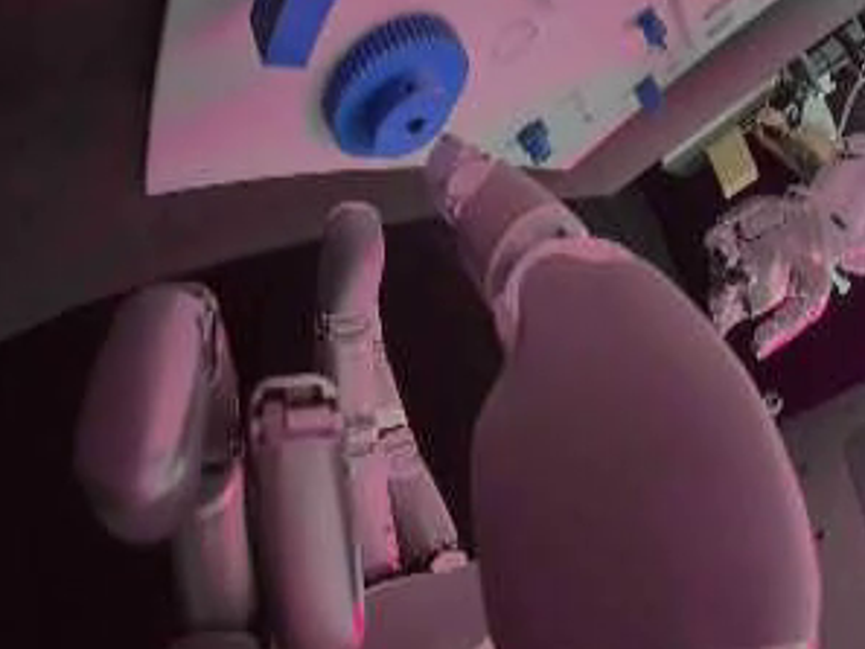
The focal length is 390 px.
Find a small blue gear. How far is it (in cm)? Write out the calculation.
Pixel: (394, 91)
Endpoints: (340, 144), (453, 31)
Apparent size = sqrt((453 - 340)**2 + (144 - 31)**2) = 160 px
Real size ~ 5.5 cm
Depth = focal length * real size / apparent size = 390 * 5.5 / 160 = 13.4 cm
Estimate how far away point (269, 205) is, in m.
0.191
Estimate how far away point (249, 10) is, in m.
0.088
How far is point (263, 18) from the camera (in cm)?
7.4
